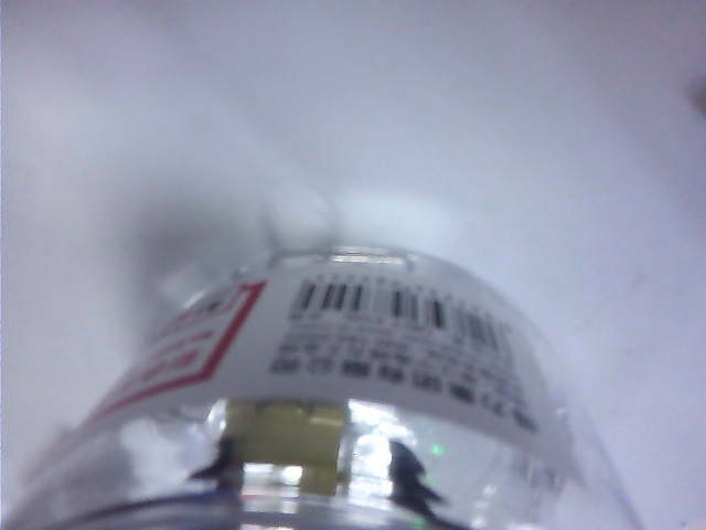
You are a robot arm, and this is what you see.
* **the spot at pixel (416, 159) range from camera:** 8.6cm
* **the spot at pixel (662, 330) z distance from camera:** 9.6cm
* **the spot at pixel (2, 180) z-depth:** 9.5cm
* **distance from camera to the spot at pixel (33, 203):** 9.6cm
